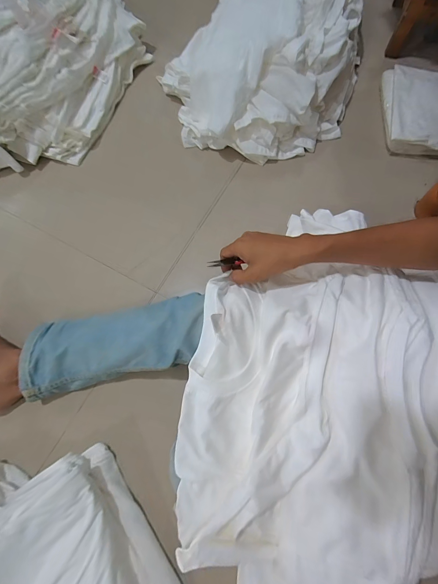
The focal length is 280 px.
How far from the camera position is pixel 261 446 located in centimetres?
37.7

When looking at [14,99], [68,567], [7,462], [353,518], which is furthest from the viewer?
[14,99]

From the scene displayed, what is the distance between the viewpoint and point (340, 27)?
0.558 m

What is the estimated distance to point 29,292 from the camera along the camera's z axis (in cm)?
66.0

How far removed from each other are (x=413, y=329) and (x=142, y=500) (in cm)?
49.3

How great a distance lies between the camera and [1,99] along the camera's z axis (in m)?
0.624

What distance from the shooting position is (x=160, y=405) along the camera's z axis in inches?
22.71

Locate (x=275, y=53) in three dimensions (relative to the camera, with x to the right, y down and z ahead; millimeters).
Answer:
(126, -533, 531)

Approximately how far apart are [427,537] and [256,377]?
0.241 meters

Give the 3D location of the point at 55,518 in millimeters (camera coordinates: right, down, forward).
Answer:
(-217, 300, 452)

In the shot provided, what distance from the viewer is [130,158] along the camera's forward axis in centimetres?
78.8

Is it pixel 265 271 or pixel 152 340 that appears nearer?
pixel 265 271

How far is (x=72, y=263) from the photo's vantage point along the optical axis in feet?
2.158

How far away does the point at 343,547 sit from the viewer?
339mm

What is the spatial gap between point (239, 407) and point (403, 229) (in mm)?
332

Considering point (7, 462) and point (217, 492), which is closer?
point (217, 492)

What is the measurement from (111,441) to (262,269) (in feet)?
1.346

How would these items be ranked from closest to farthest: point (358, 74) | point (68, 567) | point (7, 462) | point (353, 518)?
point (353, 518)
point (68, 567)
point (7, 462)
point (358, 74)

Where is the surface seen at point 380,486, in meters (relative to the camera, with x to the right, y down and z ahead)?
(0.187, 0.216, 0.332)

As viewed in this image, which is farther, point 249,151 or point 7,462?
point 249,151

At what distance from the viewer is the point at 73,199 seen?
70.1 cm

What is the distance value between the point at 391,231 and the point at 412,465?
0.901ft

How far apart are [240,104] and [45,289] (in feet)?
1.983
